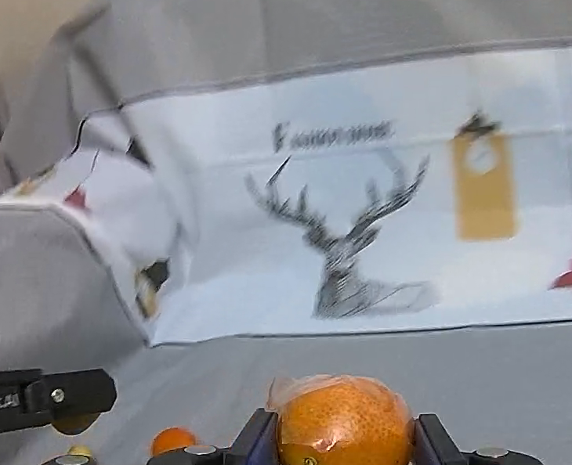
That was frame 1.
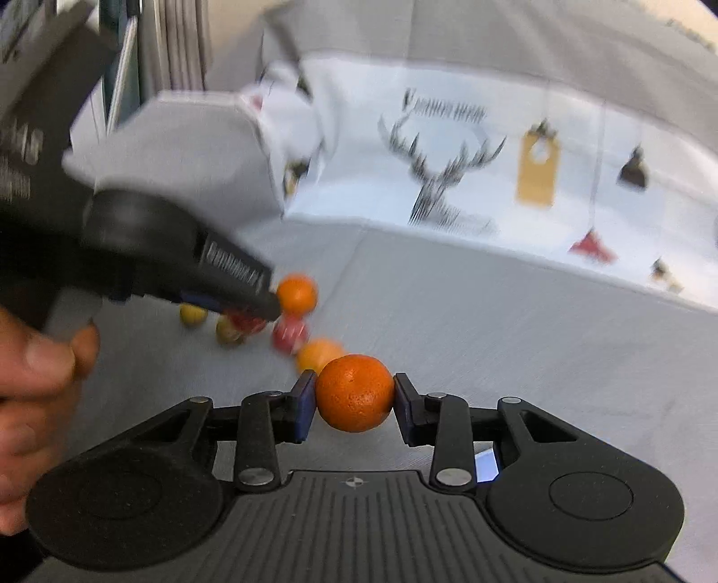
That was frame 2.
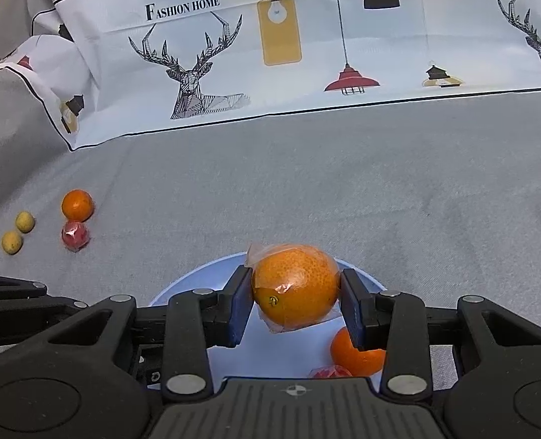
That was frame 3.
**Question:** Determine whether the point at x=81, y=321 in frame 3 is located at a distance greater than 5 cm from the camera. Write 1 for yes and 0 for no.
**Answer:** 1

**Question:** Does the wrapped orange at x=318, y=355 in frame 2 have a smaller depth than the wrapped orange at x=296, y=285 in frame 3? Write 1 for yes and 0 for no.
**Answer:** 0

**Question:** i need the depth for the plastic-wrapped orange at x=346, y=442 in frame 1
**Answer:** 11.9 cm

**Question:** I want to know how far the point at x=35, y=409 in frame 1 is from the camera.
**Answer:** 16.9 cm

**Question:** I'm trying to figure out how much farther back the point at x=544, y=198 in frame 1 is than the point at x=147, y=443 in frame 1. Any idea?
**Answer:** 11.1 cm

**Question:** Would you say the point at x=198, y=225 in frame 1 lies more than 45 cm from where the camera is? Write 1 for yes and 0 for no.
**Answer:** 1

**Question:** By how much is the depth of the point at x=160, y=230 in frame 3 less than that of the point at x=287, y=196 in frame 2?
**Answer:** 9.2 cm

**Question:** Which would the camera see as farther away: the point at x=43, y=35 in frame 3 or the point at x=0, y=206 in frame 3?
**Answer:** the point at x=43, y=35 in frame 3

